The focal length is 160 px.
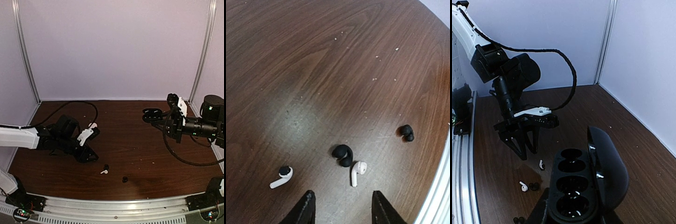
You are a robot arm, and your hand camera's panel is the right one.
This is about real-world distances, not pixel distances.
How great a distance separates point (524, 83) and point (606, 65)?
711 millimetres

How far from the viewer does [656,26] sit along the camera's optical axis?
532 millimetres

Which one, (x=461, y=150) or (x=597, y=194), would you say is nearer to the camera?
(x=597, y=194)

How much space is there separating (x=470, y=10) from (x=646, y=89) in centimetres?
86.0

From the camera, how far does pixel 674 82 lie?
1.698 feet

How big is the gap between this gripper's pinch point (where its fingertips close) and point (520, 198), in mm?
335

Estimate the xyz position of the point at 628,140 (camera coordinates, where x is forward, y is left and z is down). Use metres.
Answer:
(0.578, -0.250, 0.113)

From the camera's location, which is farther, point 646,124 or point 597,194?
point 646,124

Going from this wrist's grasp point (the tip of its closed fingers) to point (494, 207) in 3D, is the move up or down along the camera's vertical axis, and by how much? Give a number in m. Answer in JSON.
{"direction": "down", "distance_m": 0.184}

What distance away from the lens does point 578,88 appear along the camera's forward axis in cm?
87.3

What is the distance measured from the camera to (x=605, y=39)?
837 mm

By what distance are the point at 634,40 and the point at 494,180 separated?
813mm

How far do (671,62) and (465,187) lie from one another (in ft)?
2.711

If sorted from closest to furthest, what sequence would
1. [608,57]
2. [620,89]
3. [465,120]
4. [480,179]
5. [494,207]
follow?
[494,207] < [480,179] < [465,120] < [620,89] < [608,57]

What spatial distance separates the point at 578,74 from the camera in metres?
0.927

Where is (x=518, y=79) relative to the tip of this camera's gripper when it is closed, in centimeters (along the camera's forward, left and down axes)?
(21.6, 9.9, -12.0)

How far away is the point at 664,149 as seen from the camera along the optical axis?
0.554 m

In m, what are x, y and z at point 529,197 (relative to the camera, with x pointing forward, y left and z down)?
(0.363, 0.091, 0.221)

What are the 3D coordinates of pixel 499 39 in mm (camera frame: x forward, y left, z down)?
(630, 297, -329)

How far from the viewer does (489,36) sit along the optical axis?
23.70 inches

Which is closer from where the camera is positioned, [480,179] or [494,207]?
[494,207]

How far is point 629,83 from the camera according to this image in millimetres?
756

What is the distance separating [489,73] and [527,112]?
125mm

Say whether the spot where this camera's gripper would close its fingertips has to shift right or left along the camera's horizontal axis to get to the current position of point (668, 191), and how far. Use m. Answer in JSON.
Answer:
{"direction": "right", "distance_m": 0.333}

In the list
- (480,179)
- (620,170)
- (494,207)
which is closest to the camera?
(620,170)

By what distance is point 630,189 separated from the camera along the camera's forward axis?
407mm

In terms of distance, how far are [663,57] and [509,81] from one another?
1.958 ft
